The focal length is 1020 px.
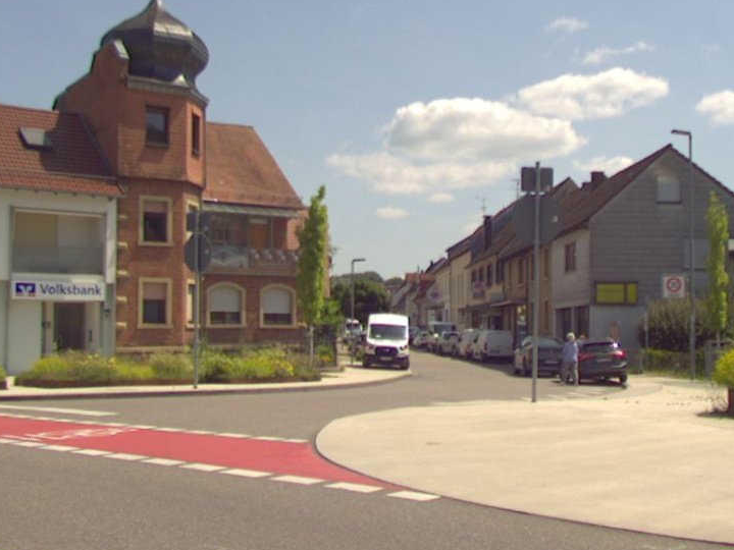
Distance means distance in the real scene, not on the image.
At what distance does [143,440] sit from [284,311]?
27.2 meters

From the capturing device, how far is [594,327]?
44.6 meters

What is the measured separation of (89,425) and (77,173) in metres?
20.8

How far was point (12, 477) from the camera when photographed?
984cm

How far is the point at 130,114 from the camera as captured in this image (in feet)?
116

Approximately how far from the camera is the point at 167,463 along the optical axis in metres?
10.7

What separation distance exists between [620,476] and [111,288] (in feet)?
92.3

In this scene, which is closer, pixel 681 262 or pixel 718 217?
pixel 718 217

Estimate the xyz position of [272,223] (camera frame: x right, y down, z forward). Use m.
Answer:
(-3.85, -2.05, 41.81)

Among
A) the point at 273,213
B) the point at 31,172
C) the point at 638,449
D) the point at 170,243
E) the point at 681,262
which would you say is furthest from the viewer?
the point at 681,262

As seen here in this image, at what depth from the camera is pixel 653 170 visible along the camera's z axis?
4509cm

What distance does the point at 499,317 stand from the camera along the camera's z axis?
2629 inches

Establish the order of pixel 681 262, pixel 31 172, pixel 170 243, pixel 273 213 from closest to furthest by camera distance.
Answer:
pixel 31 172 → pixel 170 243 → pixel 273 213 → pixel 681 262

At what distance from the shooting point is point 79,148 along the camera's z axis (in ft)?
121

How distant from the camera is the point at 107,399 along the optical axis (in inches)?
870

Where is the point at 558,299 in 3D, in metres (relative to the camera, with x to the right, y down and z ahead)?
(9.56, 1.21, 50.75)

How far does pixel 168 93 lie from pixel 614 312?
21303mm

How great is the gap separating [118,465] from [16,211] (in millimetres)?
24487

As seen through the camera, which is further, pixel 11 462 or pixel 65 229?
pixel 65 229

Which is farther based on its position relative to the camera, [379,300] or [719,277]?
[379,300]

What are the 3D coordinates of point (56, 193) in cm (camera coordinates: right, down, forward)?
(-1006, -257, 3318)

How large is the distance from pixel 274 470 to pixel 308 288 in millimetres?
26167

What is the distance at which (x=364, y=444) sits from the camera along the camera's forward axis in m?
12.0
